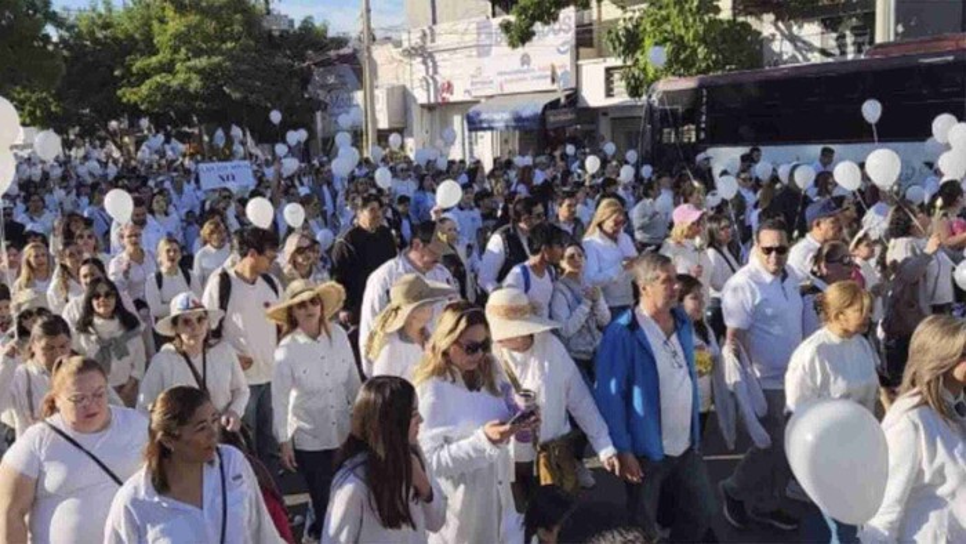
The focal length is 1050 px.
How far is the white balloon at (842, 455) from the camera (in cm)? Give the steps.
Opposite edges: (839, 398), (839, 522)
Actual size ~ 33.5 cm
Size in the image = 522 - 398 = 124 px
Distance from the camera = focal length * actual size / size in the image = 1050 * 33.5 / 124 = 283.7 cm
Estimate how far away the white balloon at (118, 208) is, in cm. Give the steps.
Opposite edges: (118, 188), (118, 223)
Actual size ~ 29.6 cm
Size in the image = 223 - 188 = 35 px
Distance from the camera = focal length * actual size / size in the image = 1050 * 29.6 / 35 = 888.0 cm
